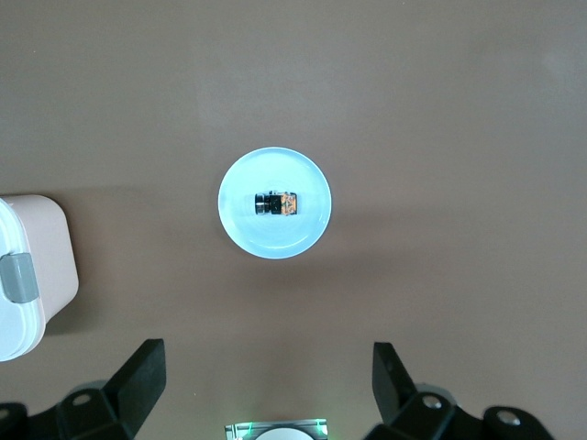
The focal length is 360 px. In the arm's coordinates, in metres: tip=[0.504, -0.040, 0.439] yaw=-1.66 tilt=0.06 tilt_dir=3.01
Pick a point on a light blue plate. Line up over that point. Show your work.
Light blue plate: at (273, 169)
Going straight down, the gripper lands at: (287, 212)
Offset right in the picture: about -0.022 m
Offset up in the picture: about 0.069 m
Picture right, in the arm's axes = (cos(yaw), sin(yaw)) = (cos(-1.66), sin(-1.66)) = (-0.089, -0.996)
Picture up, in the arm's axes = (-sin(yaw), cos(yaw)) = (0.996, -0.089)
Move = offset right * picture right + offset up * picture up = -0.022 * (-0.089, -0.996) + 0.069 * (0.996, -0.089) = (0.071, 0.016) m
Goal = tip + move = (0.504, -0.040) + (0.071, 0.016) = (0.575, -0.024) m
Distance to move = sqrt(0.071^2 + 0.016^2) = 0.073 m
Lined up before moving (within 0.02 m)? 0.073 >= 0.02, so no
